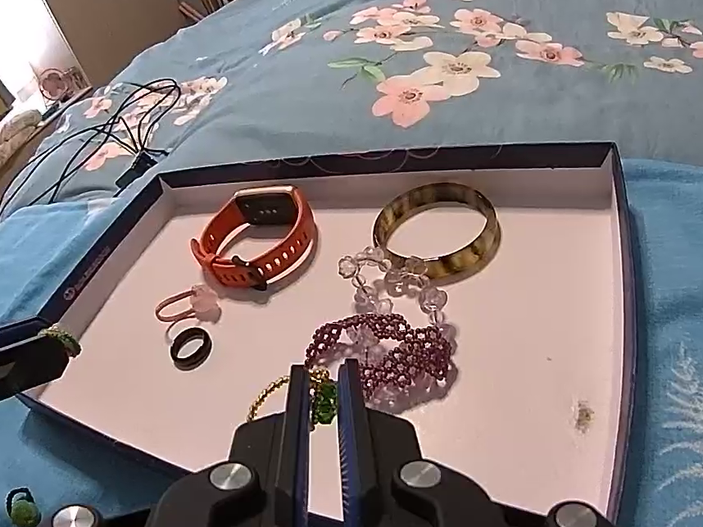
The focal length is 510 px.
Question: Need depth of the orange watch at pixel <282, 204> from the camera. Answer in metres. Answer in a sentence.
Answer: The camera is separated from the orange watch at pixel <282, 204> by 0.282 m.

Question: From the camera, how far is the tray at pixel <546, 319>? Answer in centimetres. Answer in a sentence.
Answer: The tray at pixel <546, 319> is at a depth of 18.7 cm.

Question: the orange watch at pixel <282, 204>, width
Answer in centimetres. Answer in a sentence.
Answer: The orange watch at pixel <282, 204> is roughly 6.6 cm across.

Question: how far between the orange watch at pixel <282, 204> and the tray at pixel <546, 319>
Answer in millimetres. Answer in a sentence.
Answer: The orange watch at pixel <282, 204> and the tray at pixel <546, 319> sit about 157 mm from each other.

